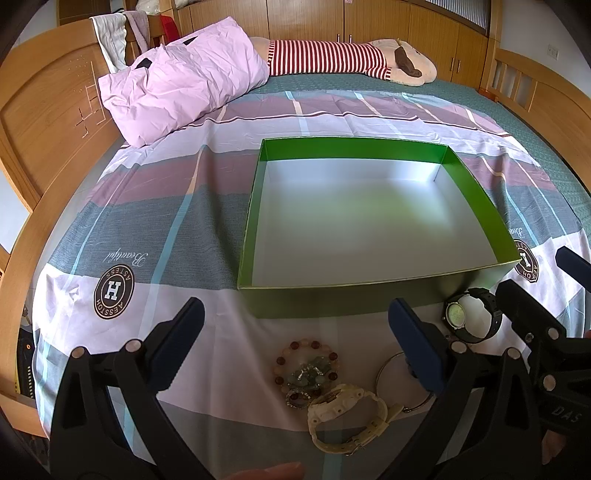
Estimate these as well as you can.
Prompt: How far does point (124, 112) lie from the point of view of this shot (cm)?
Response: 39.6

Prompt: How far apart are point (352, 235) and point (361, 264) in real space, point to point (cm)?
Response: 4.0

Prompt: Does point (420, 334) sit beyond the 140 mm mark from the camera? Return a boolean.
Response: false

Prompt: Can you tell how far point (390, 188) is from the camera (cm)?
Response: 31.3

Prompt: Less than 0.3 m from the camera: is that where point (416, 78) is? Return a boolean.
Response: false

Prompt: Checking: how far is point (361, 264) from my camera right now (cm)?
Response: 23.9

